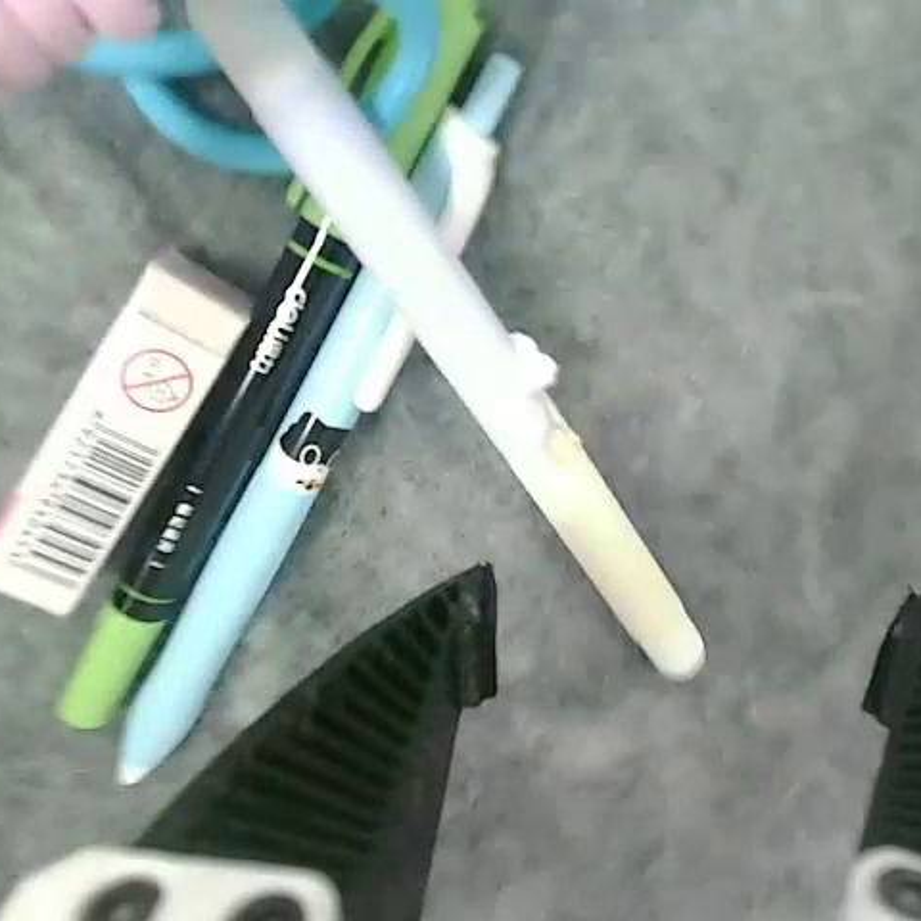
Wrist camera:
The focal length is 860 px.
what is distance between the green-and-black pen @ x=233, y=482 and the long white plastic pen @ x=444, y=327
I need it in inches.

1.8 in

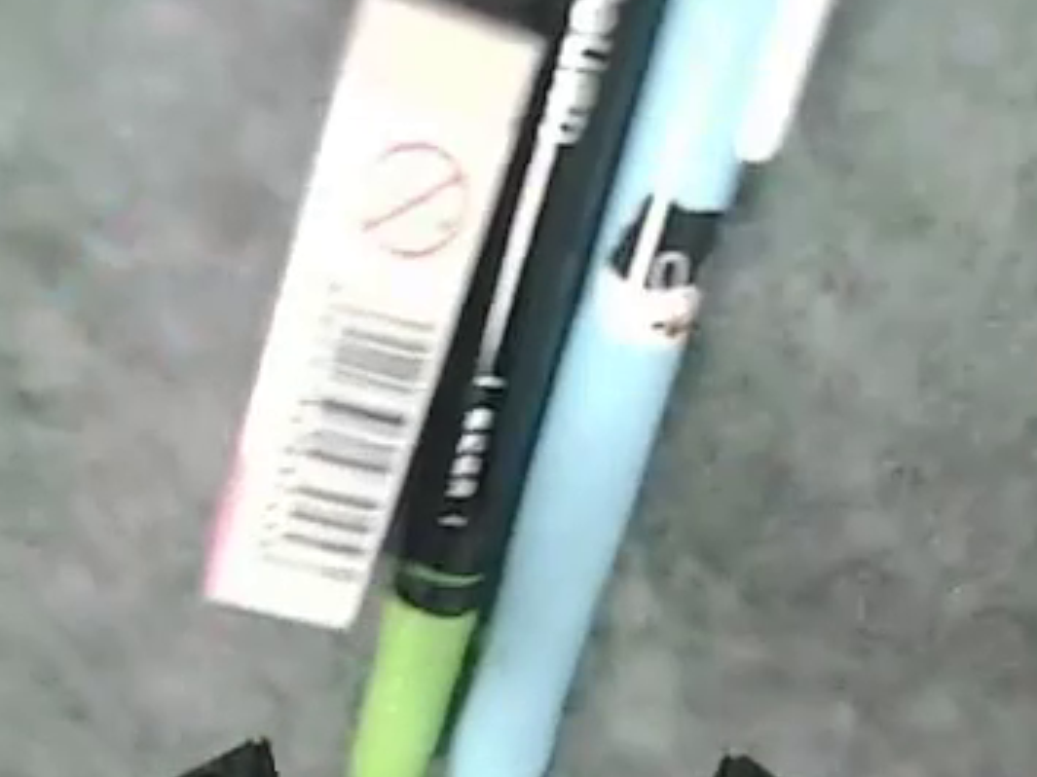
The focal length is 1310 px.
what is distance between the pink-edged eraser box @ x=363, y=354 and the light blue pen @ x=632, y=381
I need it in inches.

1.1 in

